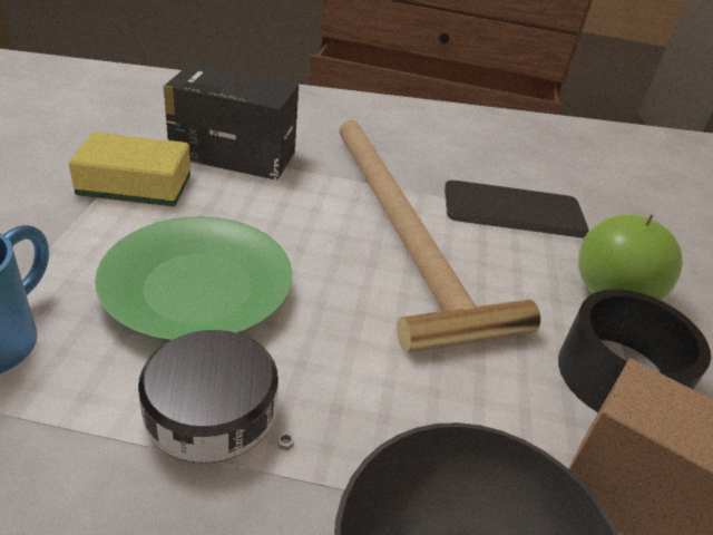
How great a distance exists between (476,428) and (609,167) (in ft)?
1.61

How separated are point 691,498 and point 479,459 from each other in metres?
0.11

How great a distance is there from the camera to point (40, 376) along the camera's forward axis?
41.1 cm

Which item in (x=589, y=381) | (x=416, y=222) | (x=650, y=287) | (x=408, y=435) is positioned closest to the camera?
(x=408, y=435)

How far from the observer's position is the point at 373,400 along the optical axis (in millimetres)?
428

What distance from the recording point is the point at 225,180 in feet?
2.04

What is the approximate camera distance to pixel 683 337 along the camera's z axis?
1.499ft

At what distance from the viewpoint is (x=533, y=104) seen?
1.65 meters

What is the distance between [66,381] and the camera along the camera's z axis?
0.41 meters

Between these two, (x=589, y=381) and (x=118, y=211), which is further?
(x=118, y=211)

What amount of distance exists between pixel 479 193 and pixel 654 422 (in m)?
0.35

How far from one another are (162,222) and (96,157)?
99 millimetres

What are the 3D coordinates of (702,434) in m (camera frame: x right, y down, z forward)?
(0.185, 0.089, 0.333)

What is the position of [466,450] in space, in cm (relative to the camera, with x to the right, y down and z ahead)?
(6.5, 10.8, 36.8)

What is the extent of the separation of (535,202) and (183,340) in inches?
15.63

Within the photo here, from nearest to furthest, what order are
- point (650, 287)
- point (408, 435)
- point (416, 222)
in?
point (408, 435), point (650, 287), point (416, 222)

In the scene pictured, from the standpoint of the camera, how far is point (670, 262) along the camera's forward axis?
490 mm

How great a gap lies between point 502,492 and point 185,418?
19.0 cm

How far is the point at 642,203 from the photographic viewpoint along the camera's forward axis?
684mm

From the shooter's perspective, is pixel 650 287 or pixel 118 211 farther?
pixel 118 211

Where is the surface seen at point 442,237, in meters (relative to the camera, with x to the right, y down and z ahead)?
(0.082, -0.028, 0.587)

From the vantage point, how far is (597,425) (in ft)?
1.12

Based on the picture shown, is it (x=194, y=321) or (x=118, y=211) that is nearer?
(x=194, y=321)
